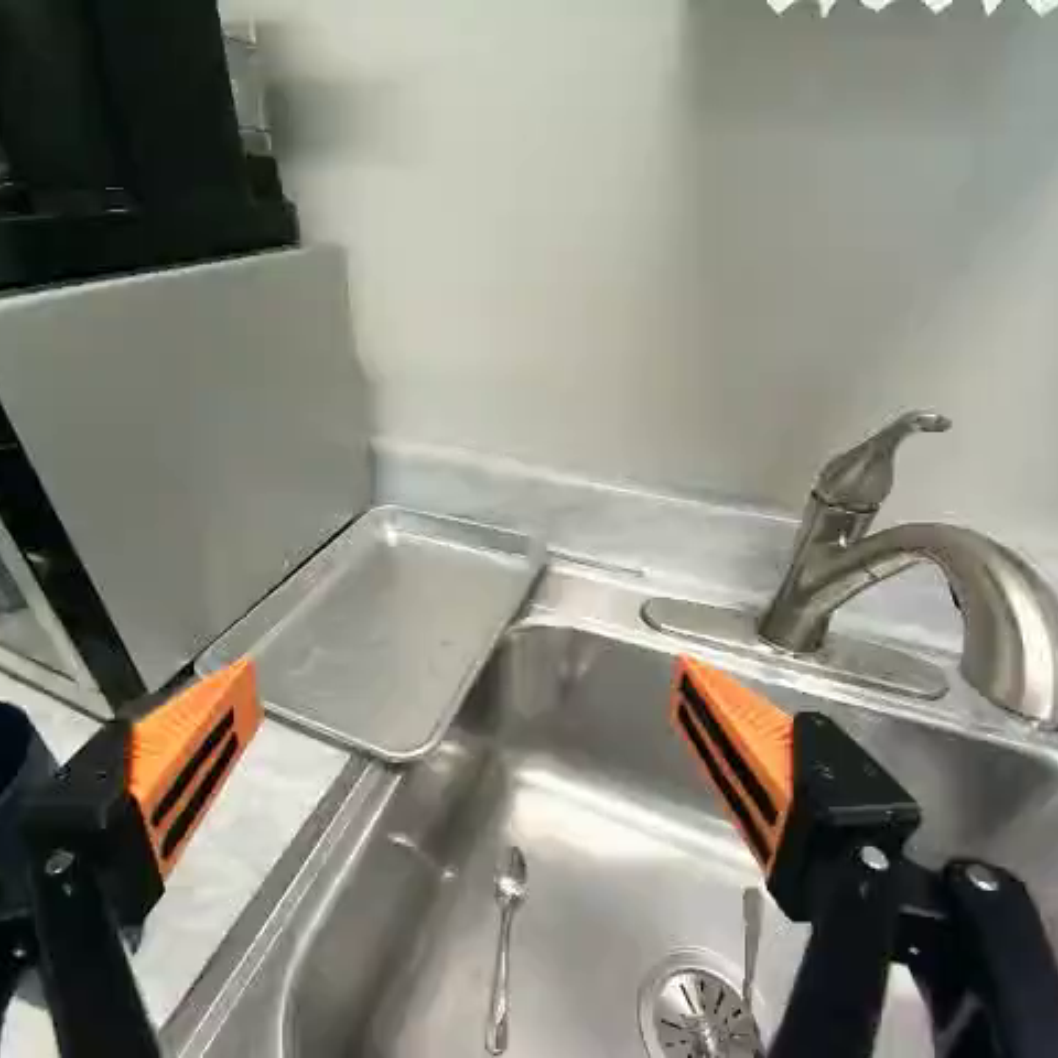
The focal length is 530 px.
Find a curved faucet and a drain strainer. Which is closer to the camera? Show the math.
Curved faucet: at (1026, 660), depth ≈ 24.1 cm
Drain strainer: at (697, 1015), depth ≈ 45.0 cm
Comparison: 24.1 < 45.0
Closer: curved faucet
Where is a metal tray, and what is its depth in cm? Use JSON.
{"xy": [369, 644], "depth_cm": 51.1}
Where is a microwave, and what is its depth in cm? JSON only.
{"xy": [71, 474], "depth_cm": 32.7}
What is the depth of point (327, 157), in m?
0.54
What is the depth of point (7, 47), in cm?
31.4
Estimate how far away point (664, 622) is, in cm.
52.7
